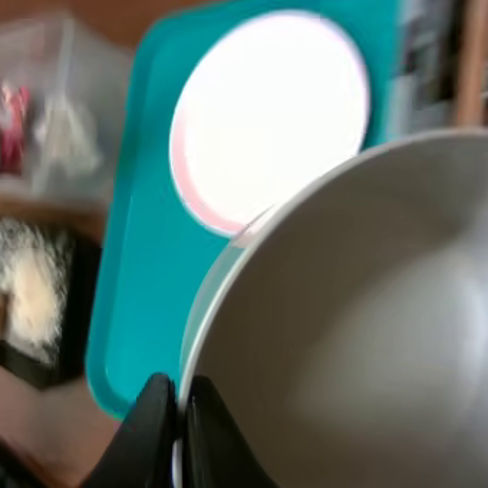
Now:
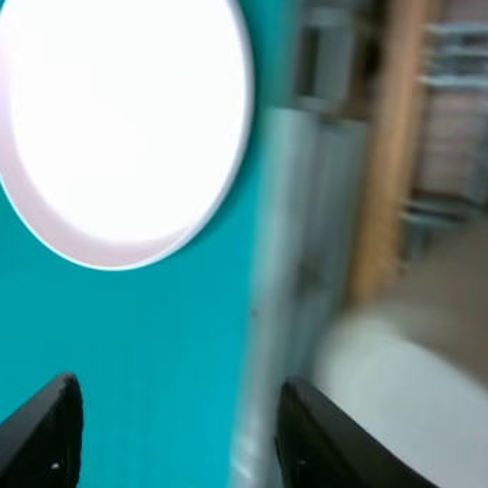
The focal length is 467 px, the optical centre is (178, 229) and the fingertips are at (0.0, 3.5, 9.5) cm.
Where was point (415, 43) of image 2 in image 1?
[479, 62]
